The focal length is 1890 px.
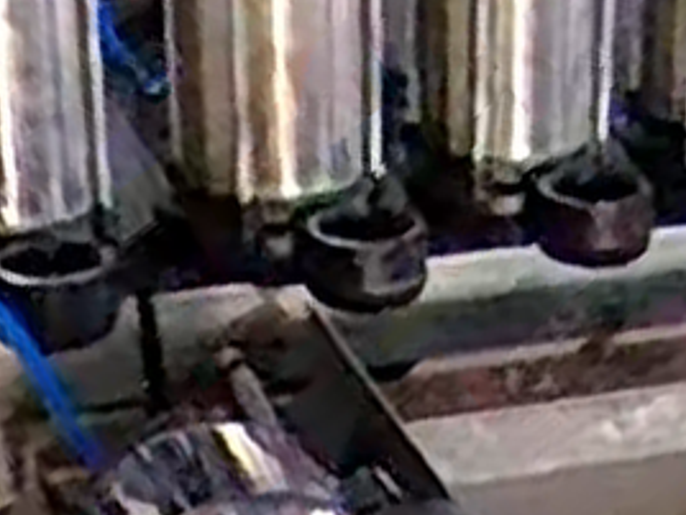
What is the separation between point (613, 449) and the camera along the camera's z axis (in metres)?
0.797

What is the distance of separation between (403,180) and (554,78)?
90mm

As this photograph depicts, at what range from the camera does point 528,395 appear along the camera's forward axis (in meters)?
0.789

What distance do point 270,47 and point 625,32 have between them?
192mm

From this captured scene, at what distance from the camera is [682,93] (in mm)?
949

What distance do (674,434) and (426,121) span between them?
21.4 cm

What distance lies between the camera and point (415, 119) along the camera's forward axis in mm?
931

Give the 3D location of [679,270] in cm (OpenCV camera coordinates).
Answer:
(17.5, 0.7, 97.8)

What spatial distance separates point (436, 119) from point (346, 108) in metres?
0.057

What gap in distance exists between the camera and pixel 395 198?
90.5cm

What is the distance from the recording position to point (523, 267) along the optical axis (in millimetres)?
930

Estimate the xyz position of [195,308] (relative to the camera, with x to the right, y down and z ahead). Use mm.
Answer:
(-69, 24, 894)

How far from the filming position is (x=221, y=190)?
2.970ft

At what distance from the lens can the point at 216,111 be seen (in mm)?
874

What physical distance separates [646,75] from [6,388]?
35.2cm

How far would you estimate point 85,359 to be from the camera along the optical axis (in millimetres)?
839

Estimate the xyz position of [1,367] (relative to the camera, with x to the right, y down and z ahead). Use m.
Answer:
(-0.151, 0.049, 0.846)
